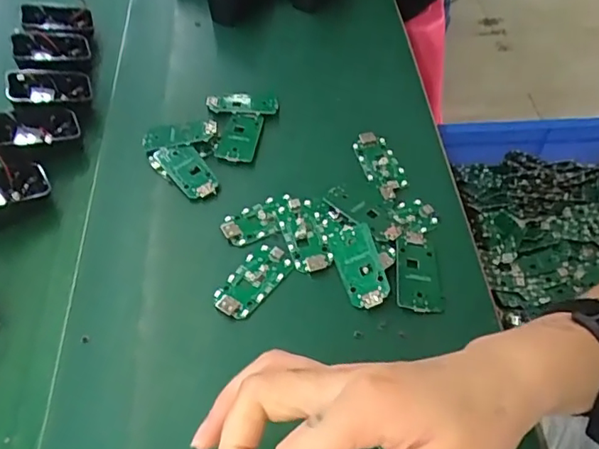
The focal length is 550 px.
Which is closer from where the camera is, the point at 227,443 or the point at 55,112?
the point at 227,443

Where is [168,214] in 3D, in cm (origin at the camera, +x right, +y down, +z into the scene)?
(-10.2, -0.8, 43.1)

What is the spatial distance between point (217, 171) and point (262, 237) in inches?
3.16

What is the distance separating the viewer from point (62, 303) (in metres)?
0.390

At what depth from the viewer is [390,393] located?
23.0 centimetres

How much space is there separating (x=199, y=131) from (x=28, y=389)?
0.238 metres

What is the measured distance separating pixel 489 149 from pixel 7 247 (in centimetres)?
71.3

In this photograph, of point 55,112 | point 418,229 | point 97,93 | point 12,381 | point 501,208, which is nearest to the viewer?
point 12,381

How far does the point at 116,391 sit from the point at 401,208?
0.809ft

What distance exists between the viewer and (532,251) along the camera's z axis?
0.789 meters

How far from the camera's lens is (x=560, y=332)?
292mm

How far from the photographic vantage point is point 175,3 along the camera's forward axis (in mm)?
629

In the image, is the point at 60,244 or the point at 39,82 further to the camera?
the point at 39,82

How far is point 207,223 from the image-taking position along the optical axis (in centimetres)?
42.5

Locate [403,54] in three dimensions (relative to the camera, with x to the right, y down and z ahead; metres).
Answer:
(0.110, -0.180, 0.583)

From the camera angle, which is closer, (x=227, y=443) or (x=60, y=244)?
(x=227, y=443)

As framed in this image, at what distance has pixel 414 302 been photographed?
38.3cm

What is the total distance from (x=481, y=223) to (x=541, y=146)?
187 mm

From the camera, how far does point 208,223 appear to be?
0.425 m

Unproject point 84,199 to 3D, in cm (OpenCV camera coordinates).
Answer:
(-17.9, -2.1, 45.7)

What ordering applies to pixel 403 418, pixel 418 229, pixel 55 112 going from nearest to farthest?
pixel 403 418
pixel 418 229
pixel 55 112

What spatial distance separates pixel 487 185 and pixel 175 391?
2.242ft

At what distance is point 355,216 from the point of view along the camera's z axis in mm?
415
